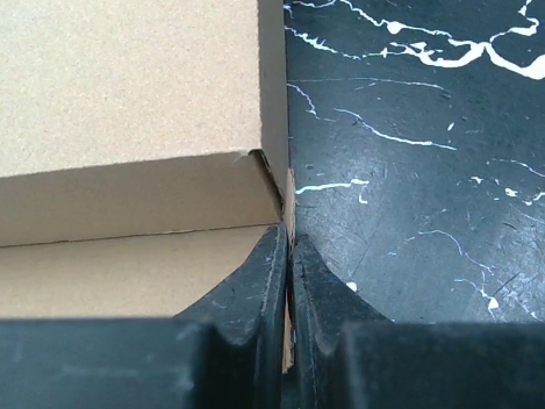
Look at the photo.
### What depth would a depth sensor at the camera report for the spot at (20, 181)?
~144 mm

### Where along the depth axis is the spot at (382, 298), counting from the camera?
~170 mm

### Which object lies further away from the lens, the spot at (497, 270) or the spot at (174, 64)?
the spot at (497, 270)

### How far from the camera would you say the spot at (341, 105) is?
~200 mm

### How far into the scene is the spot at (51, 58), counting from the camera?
~153 mm

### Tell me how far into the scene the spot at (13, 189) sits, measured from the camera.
~149 mm

